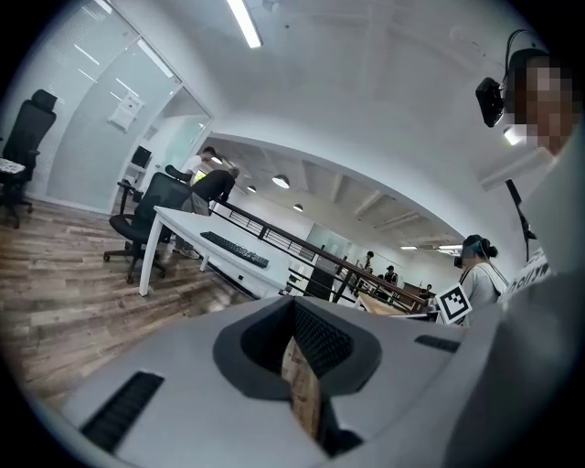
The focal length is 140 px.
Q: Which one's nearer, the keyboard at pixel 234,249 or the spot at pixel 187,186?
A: The keyboard at pixel 234,249.
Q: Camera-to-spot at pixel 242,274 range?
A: Roughly 0.67 meters.
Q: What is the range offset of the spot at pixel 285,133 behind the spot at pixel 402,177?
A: Roughly 0.38 meters.
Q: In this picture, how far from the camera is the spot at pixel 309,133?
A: Roughly 1.68 meters.
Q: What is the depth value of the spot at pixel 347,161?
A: Roughly 1.55 meters.
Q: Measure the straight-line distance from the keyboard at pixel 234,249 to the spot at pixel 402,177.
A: Roughly 1.98 meters.
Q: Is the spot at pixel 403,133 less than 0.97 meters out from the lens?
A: Nope.
